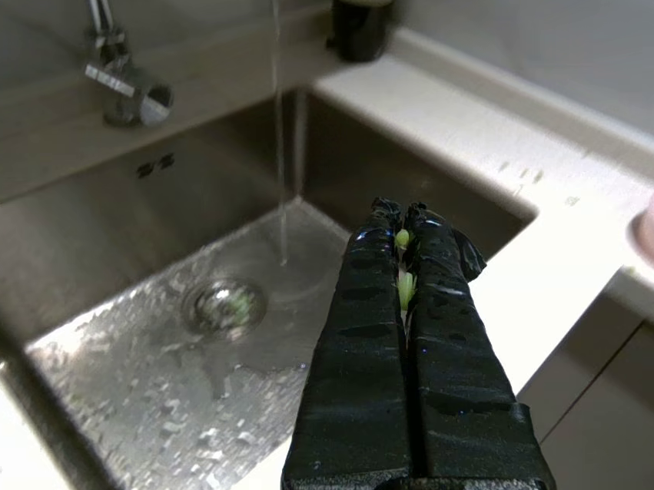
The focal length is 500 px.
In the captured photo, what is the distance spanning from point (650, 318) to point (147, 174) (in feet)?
1.998

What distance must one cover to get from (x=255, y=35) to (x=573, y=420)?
2.380 ft

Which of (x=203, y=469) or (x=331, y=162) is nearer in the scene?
(x=203, y=469)

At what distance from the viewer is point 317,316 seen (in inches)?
28.41

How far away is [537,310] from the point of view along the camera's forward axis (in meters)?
0.456

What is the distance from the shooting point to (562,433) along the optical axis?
70.5 centimetres

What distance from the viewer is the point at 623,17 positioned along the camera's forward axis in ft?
1.867

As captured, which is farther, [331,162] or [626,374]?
[331,162]

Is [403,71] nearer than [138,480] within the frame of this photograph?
No

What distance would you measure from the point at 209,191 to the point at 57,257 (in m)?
0.217

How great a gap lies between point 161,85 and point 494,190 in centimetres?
40.2

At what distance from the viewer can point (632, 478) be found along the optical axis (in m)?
0.650

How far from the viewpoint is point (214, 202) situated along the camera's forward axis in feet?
2.471

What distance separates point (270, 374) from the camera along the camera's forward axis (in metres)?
0.649

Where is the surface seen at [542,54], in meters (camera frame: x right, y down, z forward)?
(0.284, -0.250, 0.656)

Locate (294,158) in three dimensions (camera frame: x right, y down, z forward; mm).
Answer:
(-52, -140, 827)

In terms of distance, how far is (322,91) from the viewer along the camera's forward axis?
0.735 m

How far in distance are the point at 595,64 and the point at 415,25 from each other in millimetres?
275

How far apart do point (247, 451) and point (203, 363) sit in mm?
135

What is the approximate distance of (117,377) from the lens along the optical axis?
0.624m

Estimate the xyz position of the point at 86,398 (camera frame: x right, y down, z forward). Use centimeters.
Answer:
(-28.5, 18.3, 59.9)
